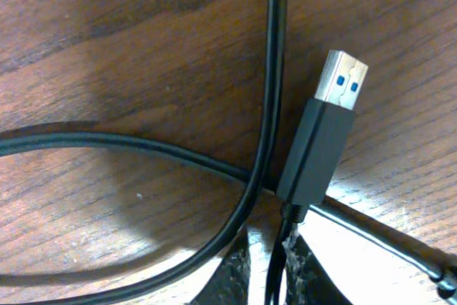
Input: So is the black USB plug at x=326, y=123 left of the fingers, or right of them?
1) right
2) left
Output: 1
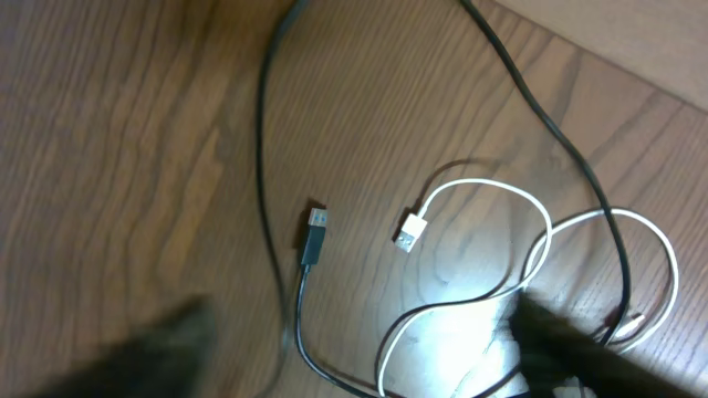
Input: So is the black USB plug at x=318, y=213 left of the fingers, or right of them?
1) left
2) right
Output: 1
